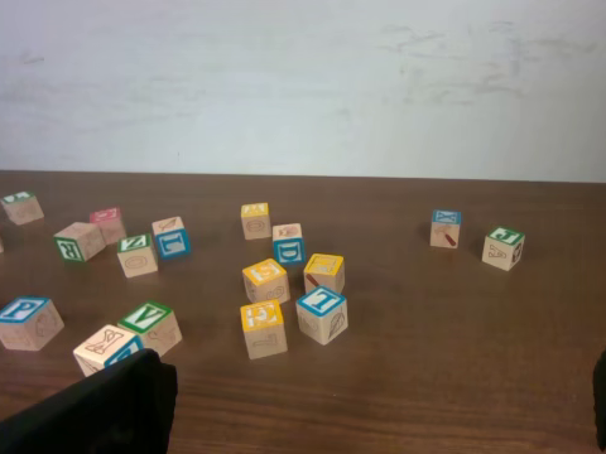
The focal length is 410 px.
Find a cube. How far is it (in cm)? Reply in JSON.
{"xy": [323, 304], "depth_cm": 32.7}
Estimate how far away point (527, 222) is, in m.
0.500
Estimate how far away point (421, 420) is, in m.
0.270
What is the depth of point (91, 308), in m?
0.374
